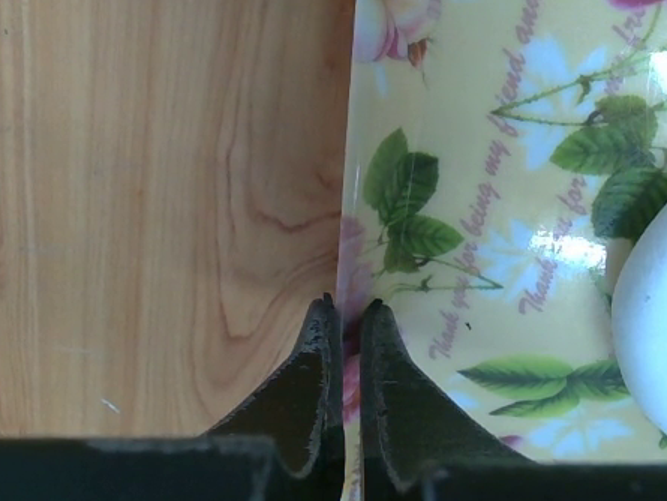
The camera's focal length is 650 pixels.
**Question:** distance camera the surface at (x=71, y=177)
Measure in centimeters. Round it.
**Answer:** about 16 centimetres

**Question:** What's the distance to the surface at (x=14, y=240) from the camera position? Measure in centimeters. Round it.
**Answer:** about 17 centimetres

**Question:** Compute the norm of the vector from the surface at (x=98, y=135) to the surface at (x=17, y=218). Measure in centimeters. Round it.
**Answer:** about 4 centimetres

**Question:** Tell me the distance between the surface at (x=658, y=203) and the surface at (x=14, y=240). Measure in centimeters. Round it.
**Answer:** about 15 centimetres

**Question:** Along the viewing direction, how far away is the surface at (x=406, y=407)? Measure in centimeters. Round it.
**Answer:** about 9 centimetres

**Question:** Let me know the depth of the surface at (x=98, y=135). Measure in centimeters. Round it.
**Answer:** about 15 centimetres

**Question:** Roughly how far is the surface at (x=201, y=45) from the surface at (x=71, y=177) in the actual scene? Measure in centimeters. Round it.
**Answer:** about 5 centimetres

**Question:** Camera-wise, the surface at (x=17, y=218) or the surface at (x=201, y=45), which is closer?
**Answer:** the surface at (x=201, y=45)

